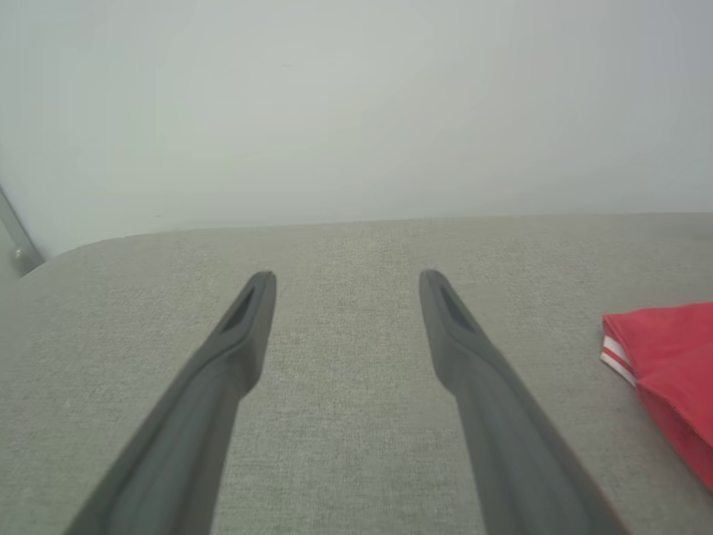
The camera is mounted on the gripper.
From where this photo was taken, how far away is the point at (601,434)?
~190 millimetres.
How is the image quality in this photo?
The view is evenly lit but slightly hazy, and the nearby gripper fingers are somewhat blurry.
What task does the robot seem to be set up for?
Possibly handling or folding cloth
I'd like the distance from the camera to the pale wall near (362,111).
~537 millimetres.
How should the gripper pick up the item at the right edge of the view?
Move right so more of it is in view, then gently pinch a fold or edge and lift slowly.
